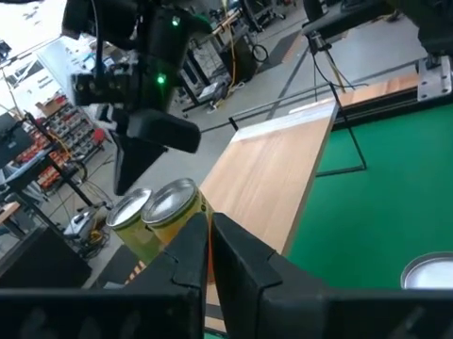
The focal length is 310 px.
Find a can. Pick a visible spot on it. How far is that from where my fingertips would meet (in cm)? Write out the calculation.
Where the fingertips would meet: at (209, 225), depth ≈ 11.0 cm
Can: at (176, 201), depth ≈ 31.0 cm
Forward = object depth - fingertip depth = 31.0 - 11.0 = 20.0 cm
Right of the fingertips ≈ -1.4 cm
Down from the fingertips ≈ 1.1 cm
Straight-line distance = √(forward² + right² + down²) = √(20.0² + (-1.4)² + 1.1²) = 20.1 cm
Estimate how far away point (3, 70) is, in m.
4.67
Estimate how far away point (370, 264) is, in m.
0.41
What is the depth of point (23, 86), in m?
4.86
